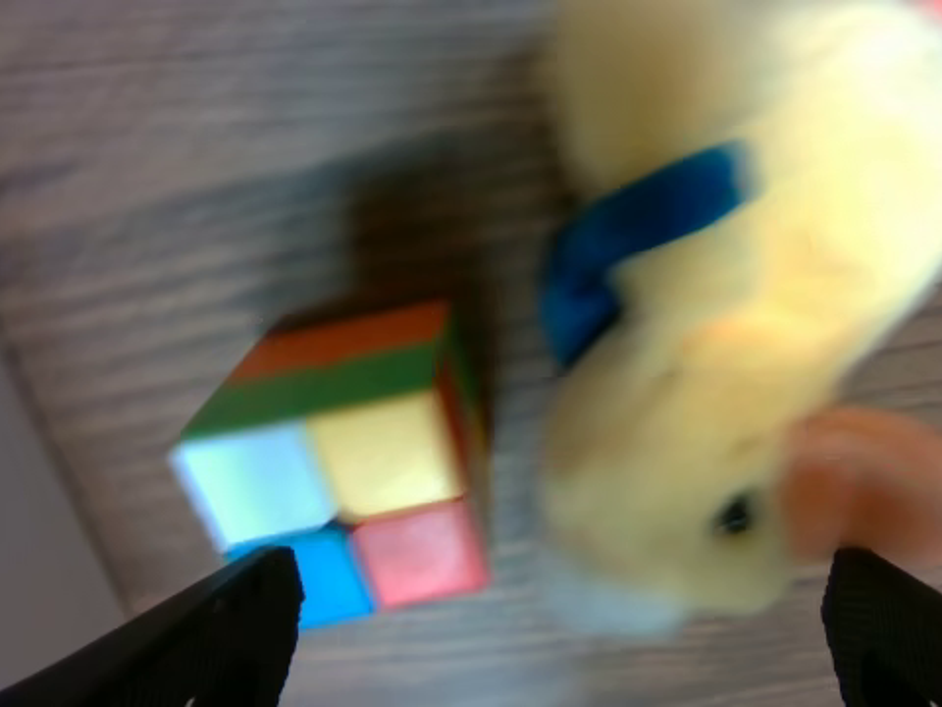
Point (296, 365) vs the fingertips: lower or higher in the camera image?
Higher.
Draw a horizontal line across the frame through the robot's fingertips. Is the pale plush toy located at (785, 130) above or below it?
Above.
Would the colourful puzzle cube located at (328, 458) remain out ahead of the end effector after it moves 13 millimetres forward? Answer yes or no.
Yes.
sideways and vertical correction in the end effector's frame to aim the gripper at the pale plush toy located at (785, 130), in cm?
Right by 3.3 centimetres, up by 6.2 centimetres.
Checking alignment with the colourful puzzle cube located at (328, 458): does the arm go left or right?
Left.
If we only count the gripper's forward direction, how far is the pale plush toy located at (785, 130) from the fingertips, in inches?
0.8 inches.
